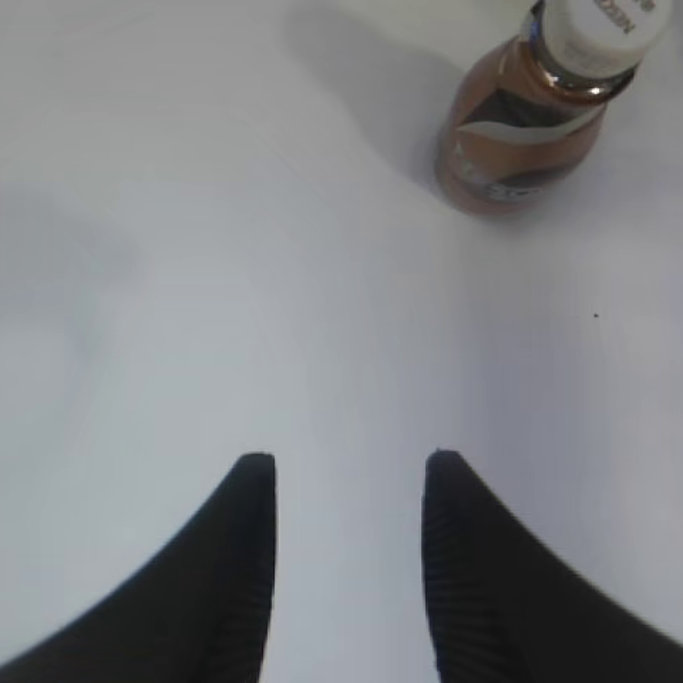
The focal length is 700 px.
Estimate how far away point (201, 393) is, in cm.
34.9
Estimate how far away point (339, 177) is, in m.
0.355
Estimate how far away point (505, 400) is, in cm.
34.9
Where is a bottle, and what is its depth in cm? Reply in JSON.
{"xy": [525, 120], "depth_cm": 24.3}
